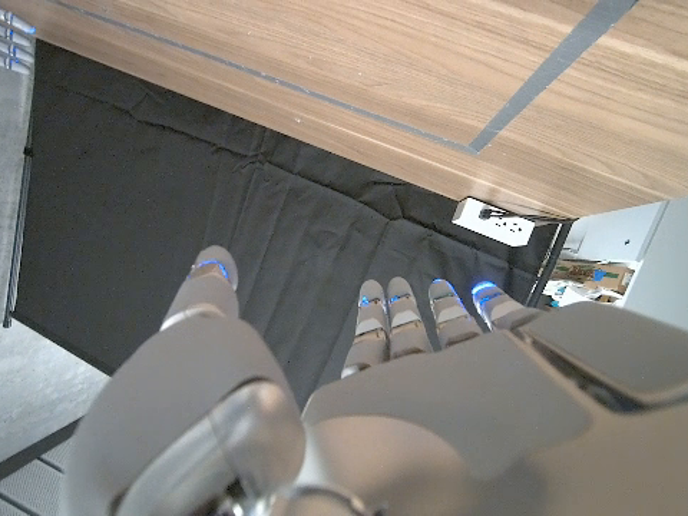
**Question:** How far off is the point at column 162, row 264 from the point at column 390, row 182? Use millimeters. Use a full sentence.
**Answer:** The distance from the point at column 390, row 182 to the point at column 162, row 264 is 719mm.

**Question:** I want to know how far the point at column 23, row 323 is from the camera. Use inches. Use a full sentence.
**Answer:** The point at column 23, row 323 appears at a camera distance of 41.8in.

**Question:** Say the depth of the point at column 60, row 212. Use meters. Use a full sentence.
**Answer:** The estimated depth of the point at column 60, row 212 from the camera is 1.005m.

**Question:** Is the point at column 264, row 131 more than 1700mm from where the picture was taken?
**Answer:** No

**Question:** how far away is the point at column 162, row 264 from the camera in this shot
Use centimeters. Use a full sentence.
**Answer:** The distance from the camera to the point at column 162, row 264 is 94.9cm.

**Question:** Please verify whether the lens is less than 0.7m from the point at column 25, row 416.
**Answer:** No

